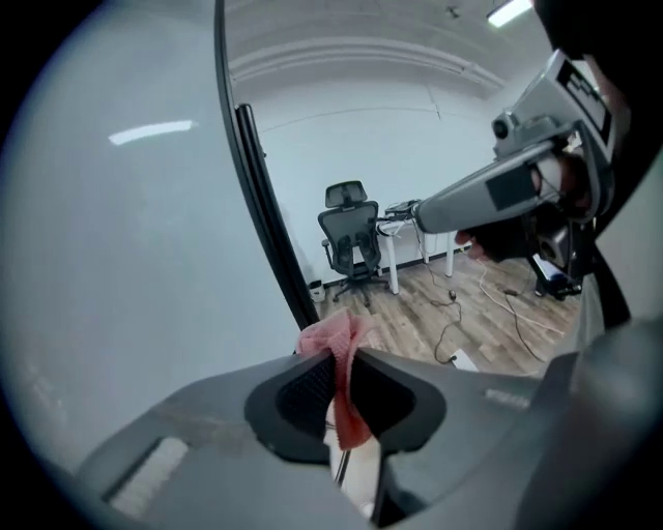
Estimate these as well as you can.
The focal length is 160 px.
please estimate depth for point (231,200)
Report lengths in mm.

154mm.

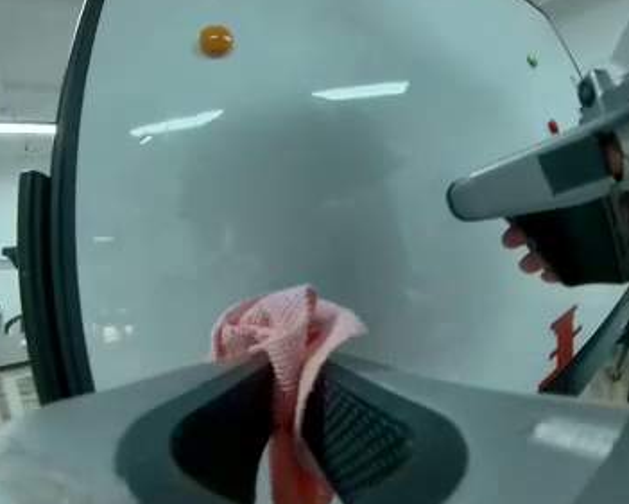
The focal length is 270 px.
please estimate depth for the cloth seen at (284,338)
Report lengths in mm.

88mm.

